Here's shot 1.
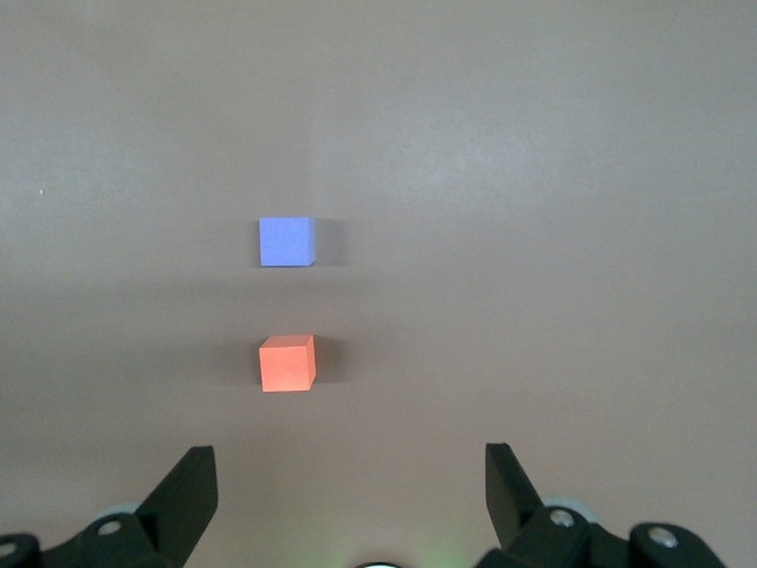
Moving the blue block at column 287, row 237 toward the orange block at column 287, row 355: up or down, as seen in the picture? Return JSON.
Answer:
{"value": "down"}
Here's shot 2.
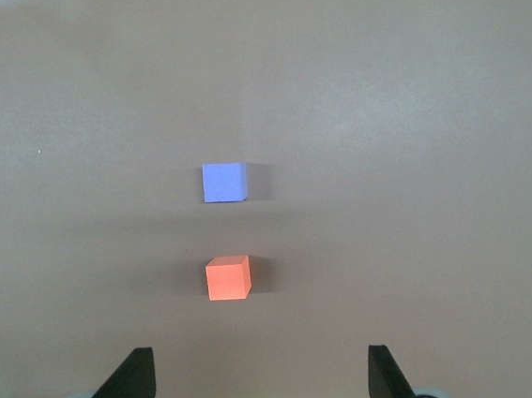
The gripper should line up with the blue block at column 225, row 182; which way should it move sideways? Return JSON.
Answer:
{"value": "left"}
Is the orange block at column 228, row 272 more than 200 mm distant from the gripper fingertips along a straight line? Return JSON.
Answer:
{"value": true}
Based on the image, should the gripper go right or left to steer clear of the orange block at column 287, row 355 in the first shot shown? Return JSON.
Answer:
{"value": "right"}
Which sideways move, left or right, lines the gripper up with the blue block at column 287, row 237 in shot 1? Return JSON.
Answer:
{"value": "left"}
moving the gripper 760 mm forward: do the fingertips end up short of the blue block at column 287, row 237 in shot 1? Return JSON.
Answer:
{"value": false}
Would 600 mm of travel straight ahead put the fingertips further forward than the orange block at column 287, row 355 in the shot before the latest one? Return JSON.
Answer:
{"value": true}
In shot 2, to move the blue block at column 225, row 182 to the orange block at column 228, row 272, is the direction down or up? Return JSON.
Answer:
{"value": "down"}
